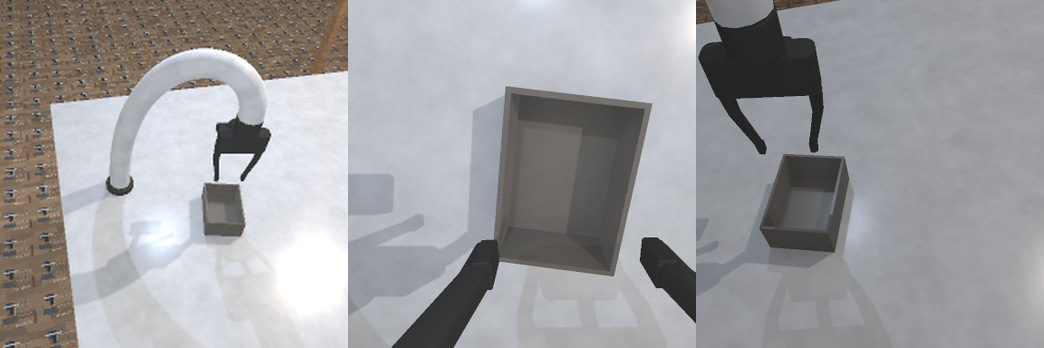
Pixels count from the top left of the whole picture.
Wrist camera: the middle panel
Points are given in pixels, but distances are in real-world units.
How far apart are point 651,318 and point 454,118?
0.338 m

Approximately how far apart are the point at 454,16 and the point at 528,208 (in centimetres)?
20.6

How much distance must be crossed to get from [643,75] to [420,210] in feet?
0.927

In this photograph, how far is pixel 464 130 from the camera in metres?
0.288

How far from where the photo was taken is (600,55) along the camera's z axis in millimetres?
254

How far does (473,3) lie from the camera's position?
10.03 inches

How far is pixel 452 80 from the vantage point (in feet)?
0.905

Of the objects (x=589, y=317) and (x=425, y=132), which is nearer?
(x=425, y=132)

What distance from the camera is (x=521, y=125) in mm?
277

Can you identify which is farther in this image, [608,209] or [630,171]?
[608,209]

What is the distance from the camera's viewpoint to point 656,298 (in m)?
0.318

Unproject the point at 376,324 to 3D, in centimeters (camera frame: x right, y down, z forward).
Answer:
(-19.6, 20.4, 37.3)

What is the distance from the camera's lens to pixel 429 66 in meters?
0.275

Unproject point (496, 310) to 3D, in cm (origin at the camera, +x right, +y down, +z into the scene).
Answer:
(-3.3, 17.6, 34.6)

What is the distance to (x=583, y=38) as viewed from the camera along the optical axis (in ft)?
0.826

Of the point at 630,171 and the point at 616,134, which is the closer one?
the point at 630,171

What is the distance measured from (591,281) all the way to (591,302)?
0.030m
